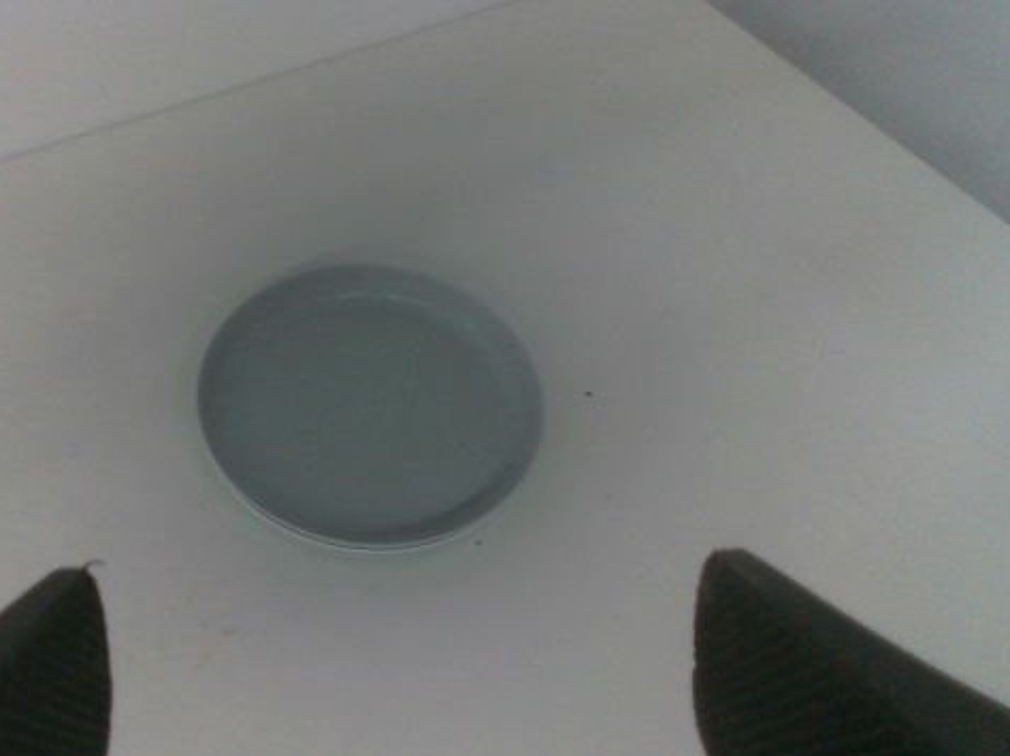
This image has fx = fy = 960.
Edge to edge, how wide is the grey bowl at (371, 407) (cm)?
18.6 centimetres
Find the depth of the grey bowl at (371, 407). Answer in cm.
53.6 centimetres
